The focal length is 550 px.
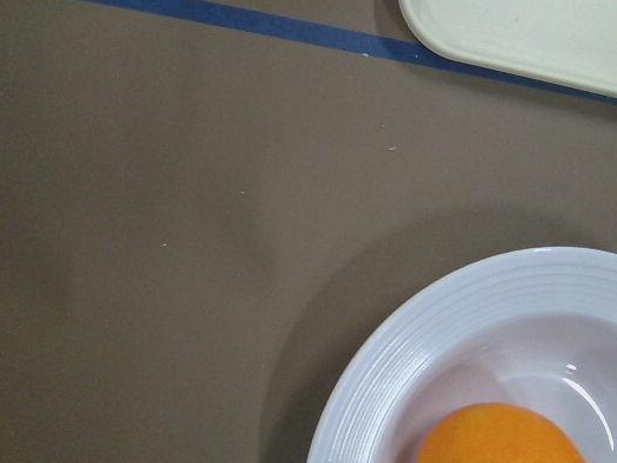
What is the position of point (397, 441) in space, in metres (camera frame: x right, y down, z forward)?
(0.037, 0.087, 0.229)

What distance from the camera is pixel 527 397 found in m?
0.255

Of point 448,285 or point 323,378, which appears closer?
point 448,285

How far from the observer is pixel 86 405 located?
0.781 feet

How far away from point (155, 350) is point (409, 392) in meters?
0.110

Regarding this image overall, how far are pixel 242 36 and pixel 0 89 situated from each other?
0.105 metres

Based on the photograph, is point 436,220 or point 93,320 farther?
point 436,220

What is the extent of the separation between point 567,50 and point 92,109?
0.226m

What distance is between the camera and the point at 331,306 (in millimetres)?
253

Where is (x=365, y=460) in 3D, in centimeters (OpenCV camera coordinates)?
(2.3, 9.1, 21.9)

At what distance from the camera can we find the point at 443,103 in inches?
10.26

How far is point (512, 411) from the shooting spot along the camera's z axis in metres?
0.235

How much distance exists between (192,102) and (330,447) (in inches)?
6.20

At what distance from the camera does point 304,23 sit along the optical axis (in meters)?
0.250

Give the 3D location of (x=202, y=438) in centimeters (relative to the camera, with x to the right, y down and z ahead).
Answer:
(-4.7, 9.2, 24.5)

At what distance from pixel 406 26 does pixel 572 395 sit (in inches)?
7.58

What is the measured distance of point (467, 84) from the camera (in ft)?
0.860

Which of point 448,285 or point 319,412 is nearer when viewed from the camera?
point 448,285

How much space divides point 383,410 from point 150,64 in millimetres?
176

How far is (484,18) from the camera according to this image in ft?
0.851

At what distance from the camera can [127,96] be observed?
0.239 metres
